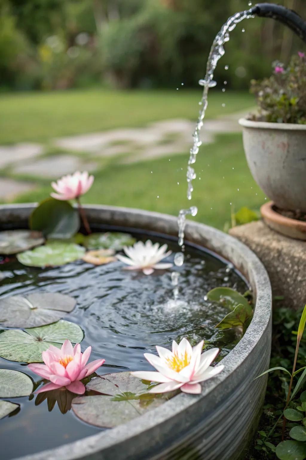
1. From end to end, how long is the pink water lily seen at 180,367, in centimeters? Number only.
11.5
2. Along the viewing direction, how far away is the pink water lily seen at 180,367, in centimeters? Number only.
85.3
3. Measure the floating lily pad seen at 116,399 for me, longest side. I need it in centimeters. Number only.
13.4
